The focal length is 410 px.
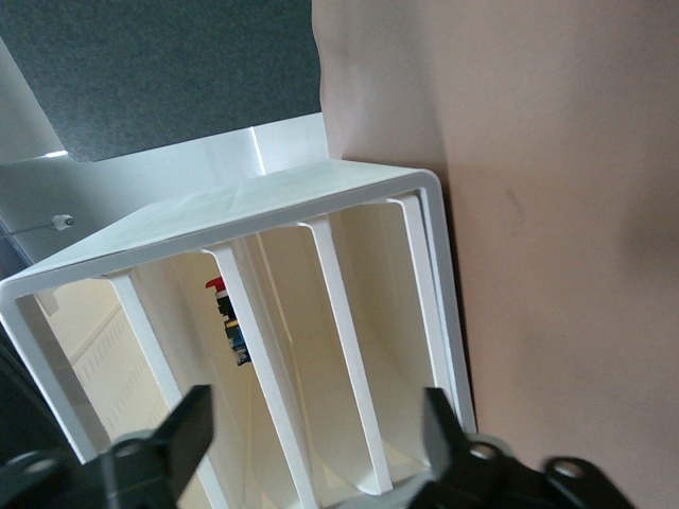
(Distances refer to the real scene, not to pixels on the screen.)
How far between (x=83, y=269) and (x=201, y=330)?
15.4 cm

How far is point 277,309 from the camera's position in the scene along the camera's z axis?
2.097 ft

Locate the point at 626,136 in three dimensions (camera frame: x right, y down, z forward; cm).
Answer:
(9.6, -4.1, 13.7)

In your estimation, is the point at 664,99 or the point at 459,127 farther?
the point at 459,127

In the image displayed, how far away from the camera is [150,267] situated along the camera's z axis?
300 millimetres

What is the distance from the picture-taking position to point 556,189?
0.18 meters

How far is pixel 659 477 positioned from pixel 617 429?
2.0cm

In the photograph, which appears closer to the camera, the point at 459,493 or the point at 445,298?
the point at 459,493

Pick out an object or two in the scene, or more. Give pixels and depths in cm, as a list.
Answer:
- cabinet [318, 202]: 26.8 cm

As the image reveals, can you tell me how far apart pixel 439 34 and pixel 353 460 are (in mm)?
365

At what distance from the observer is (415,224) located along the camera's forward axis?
294mm

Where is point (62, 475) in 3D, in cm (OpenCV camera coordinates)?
(-6.9, 5.3, 10.0)

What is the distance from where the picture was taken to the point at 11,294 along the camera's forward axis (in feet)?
0.81

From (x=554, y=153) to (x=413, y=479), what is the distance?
0.31m

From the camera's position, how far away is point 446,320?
0.31 m

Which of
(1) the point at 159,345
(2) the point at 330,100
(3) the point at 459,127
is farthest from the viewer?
(2) the point at 330,100

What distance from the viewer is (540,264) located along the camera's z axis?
0.667ft

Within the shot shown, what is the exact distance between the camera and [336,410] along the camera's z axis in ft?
1.55
